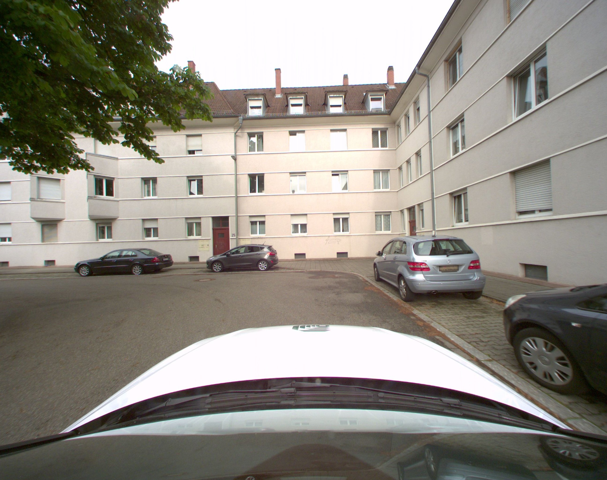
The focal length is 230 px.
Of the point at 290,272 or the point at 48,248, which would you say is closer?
the point at 290,272

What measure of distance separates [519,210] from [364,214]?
9.69 meters

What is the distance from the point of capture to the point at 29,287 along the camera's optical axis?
928 cm

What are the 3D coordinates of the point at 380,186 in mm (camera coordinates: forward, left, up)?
(16535, -5306, 3736)

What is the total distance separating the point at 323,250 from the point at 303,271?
16.8 feet

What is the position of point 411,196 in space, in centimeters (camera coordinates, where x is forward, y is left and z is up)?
(1411, -641, 255)

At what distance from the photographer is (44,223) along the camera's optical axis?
54.6ft

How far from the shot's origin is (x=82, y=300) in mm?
6668

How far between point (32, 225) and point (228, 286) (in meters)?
19.7

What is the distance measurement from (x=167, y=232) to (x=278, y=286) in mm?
12958

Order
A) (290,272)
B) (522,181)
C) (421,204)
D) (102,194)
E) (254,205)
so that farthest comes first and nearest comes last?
(102,194) > (254,205) > (421,204) > (290,272) > (522,181)

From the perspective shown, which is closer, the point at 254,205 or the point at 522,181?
the point at 522,181

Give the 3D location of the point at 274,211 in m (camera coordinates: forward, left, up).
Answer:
(16.42, 2.38, 1.96)

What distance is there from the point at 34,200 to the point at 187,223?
10.0 m

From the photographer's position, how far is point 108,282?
9.95 meters

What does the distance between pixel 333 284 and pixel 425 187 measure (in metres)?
8.32

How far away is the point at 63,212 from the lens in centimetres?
1659

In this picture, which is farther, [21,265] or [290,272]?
[21,265]

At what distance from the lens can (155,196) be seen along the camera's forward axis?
16.7m

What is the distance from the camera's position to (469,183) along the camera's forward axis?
29.2 ft

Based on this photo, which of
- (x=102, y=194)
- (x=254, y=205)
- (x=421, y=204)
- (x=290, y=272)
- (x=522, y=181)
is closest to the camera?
(x=522, y=181)

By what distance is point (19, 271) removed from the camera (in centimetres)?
1539

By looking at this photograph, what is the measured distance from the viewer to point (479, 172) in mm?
8383
